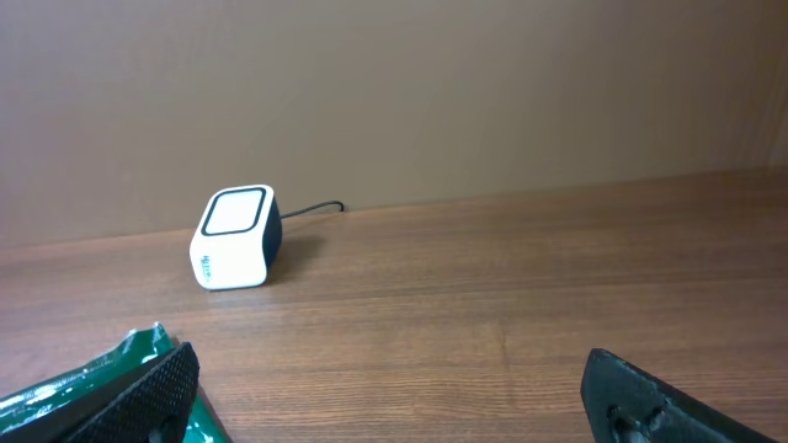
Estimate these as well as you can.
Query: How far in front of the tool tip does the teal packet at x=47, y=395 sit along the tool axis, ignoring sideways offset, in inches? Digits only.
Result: 6.6
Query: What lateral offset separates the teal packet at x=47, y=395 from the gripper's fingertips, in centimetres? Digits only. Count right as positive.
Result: -29.0
